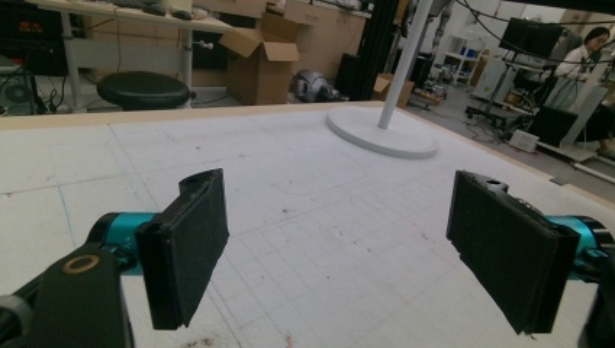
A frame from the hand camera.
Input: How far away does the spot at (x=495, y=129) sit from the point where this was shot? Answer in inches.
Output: around 129.2 inches
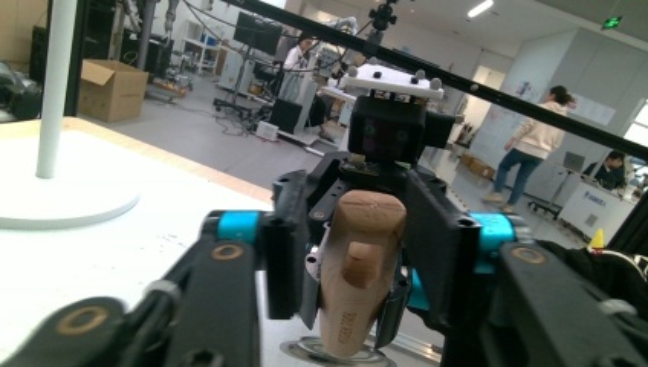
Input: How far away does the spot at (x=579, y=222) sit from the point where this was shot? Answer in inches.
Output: around 153.9 inches
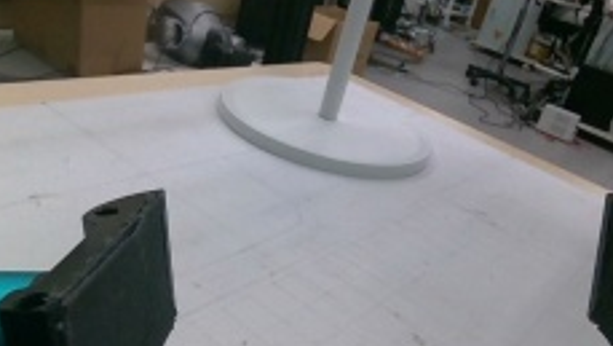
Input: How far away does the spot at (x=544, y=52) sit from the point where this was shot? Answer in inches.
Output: around 159.7 inches
